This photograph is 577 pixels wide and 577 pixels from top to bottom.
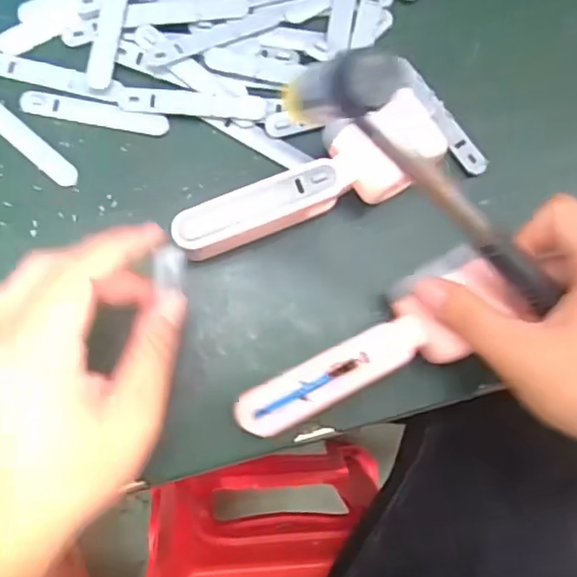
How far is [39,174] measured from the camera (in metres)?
0.363

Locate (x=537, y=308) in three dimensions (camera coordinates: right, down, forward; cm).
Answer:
(12.6, 1.1, 30.3)

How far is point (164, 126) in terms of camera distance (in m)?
0.374

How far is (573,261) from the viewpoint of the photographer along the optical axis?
0.293 meters

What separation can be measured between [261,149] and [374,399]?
174 millimetres

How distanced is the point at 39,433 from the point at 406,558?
0.336 meters

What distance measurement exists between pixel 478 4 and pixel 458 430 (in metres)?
0.318

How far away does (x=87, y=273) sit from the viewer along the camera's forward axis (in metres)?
0.240

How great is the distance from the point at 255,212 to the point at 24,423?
0.168m

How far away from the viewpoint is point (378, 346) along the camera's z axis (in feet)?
1.056

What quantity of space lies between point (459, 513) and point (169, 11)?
42.2 centimetres

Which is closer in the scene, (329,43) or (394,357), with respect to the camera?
(394,357)

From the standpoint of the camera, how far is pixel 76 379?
0.242 metres

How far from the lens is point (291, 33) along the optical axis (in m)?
0.388

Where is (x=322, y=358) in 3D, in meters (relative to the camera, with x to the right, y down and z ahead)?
(0.019, 0.039, 0.322)

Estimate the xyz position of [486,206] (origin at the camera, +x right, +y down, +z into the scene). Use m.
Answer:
(0.129, -0.053, 0.392)

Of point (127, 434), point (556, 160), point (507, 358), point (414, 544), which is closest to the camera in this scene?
point (127, 434)

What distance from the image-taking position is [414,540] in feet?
1.521

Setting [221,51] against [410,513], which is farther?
[410,513]

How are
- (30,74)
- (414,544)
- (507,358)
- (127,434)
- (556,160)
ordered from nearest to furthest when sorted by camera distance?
(127,434) → (507,358) → (30,74) → (556,160) → (414,544)

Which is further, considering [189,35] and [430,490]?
[430,490]

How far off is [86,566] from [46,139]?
2.893 ft

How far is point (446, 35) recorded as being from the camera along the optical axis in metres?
0.407
